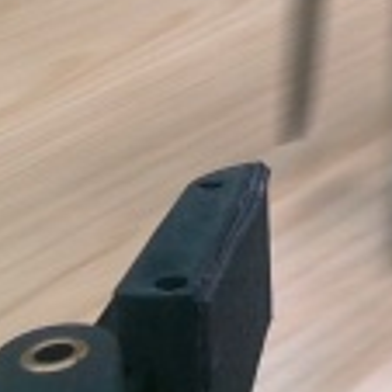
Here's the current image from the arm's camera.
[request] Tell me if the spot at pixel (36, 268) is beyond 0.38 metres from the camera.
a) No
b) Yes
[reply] a
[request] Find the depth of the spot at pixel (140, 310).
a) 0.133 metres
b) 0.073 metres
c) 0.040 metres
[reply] b
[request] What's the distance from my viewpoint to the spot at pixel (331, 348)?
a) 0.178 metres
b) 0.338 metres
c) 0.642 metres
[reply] a
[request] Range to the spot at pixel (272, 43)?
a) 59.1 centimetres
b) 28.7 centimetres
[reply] b
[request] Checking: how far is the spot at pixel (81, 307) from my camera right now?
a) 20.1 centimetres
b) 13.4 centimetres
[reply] a
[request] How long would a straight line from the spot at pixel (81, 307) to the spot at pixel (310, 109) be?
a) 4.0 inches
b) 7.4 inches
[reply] a
